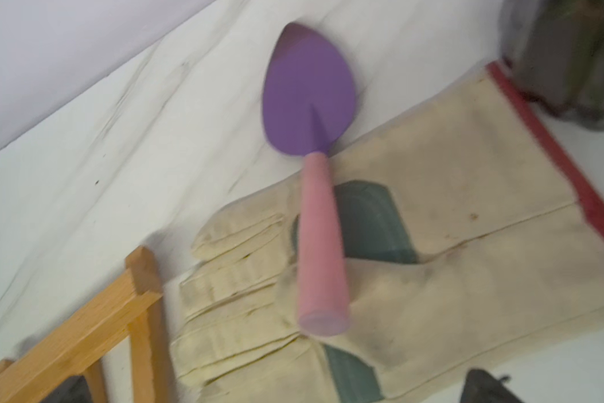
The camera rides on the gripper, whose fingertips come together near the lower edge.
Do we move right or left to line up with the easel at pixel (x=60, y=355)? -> Left.
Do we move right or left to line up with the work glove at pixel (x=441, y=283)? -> Right.
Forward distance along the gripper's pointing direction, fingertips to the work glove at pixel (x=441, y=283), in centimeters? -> About 8.9 centimeters.
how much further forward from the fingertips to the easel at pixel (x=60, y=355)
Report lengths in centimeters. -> About 13.1 centimeters.
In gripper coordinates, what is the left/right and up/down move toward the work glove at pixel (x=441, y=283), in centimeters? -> 8.4 centimeters right, then 4.4 centimeters down.
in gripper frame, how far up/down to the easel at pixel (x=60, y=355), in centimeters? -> 14.5 centimeters down.
